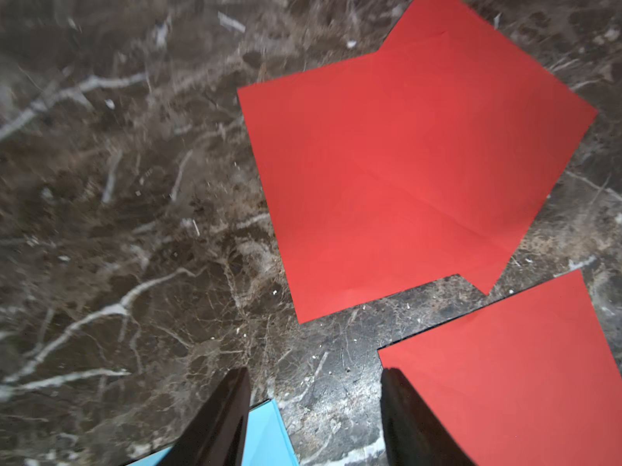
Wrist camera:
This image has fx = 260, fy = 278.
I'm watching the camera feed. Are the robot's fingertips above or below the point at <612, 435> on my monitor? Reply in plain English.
In the frame, the robot's fingertips are above the point at <612, 435>.
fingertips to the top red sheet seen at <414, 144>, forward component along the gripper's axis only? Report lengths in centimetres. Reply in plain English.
Approximately 16.8 cm.
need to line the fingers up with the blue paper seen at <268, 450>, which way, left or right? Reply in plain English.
Going by the photo, left.
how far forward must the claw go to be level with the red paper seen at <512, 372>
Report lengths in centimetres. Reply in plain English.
Estimated 8.1 cm.
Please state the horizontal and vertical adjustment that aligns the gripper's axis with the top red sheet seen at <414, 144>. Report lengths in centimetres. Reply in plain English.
Move 8.5 cm right and 5.1 cm up.
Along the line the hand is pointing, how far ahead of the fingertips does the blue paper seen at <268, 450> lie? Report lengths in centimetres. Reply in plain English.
4.6 cm ahead.
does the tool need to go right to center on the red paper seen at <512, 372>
Yes
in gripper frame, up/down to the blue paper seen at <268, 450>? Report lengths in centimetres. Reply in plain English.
Go 14.3 cm down.
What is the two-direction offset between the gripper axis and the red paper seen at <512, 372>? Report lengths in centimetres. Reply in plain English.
Move the gripper 16.4 cm right and 10.6 cm down.
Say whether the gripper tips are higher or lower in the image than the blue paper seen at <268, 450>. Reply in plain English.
The gripper tips are higher in the image.
